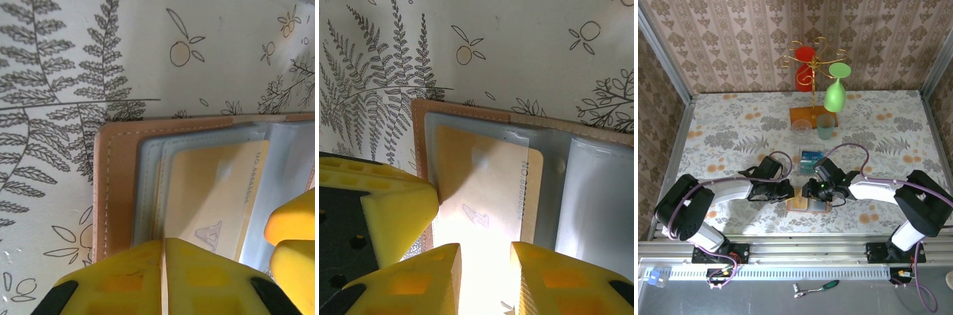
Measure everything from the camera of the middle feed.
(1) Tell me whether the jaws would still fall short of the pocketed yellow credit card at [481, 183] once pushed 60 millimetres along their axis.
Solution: no
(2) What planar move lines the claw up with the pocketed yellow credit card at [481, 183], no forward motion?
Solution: left: 2 millimetres, then up: 14 millimetres
